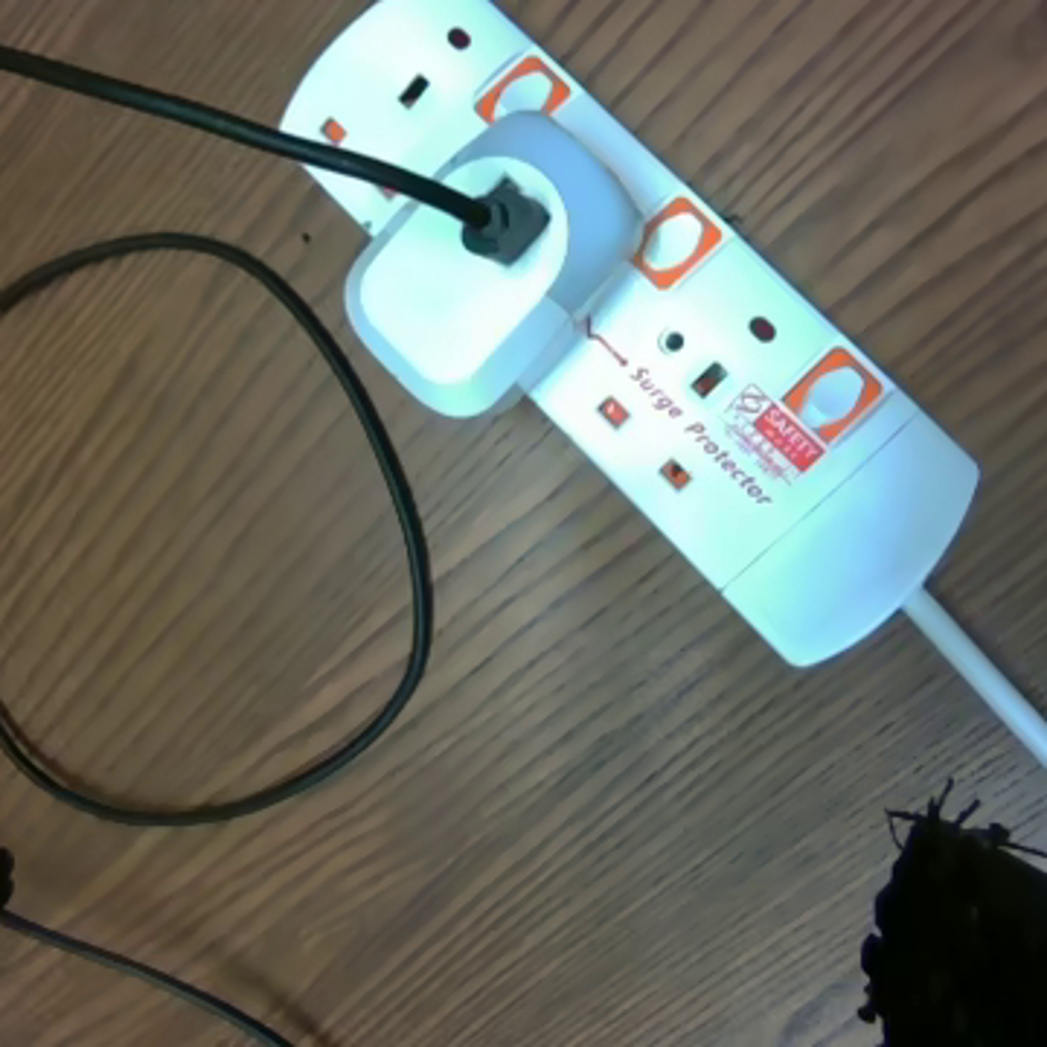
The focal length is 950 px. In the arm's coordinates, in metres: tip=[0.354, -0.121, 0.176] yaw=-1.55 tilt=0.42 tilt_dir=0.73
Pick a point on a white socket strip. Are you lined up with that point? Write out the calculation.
White socket strip: pixel (795, 481)
Going straight down, the gripper lands at: (623, 567)
Gap right in the image ~ 0.044 m
Gap up in the image ~ 0.028 m
Image right, in the arm's axes = (cos(yaw), sin(yaw)) = (cos(-1.55), sin(-1.55)) = (0.021, -1.000)
Image up, in the arm's axes = (-sin(yaw), cos(yaw)) = (1.000, 0.021)
Move = gap right * image right + gap up * image up = 0.044 * (0.021, -1.000) + 0.028 * (1.000, 0.021) = (0.029, -0.043) m
Goal = tip + move = (0.354, -0.121) + (0.029, -0.043) = (0.383, -0.164) m
Distance to move = sqrt(0.029**2 + (-0.043)**2) = 0.052 m
Lined up (within 0.02 m)? 0.052 >= 0.02, so no
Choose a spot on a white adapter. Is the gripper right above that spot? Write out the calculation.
White adapter: pixel (463, 280)
Going straight down, the gripper lands at: (623, 567)
Gap right in the image ~ -0.031 m
Gap up in the image ~ 0.076 m
Image right, in the arm's axes = (cos(yaw), sin(yaw)) = (cos(-1.55), sin(-1.55)) = (0.021, -1.000)
Image up, in the arm's axes = (-sin(yaw), cos(yaw)) = (1.000, 0.021)
Move = gap right * image right + gap up * image up = -0.031 * (0.021, -1.000) + 0.076 * (1.000, 0.021) = (0.075, 0.033) m
Goal = tip + move = (0.354, -0.121) + (0.075, 0.033) = (0.429, -0.088) m
Distance to move = sqrt(0.075**2 + 0.033**2) = 0.082 m
Lined up (within 0.02 m)? 0.082 >= 0.02, so no
